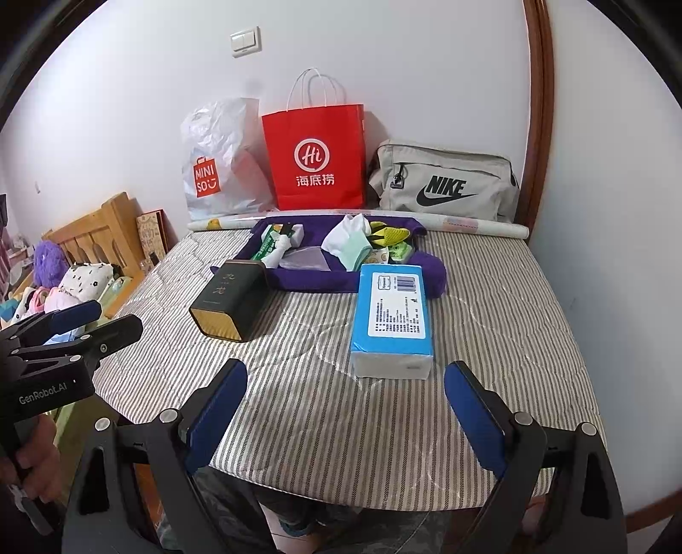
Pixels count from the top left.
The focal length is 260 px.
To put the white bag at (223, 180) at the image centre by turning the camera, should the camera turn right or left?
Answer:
Left.
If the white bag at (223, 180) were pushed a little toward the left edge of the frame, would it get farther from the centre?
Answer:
Yes.
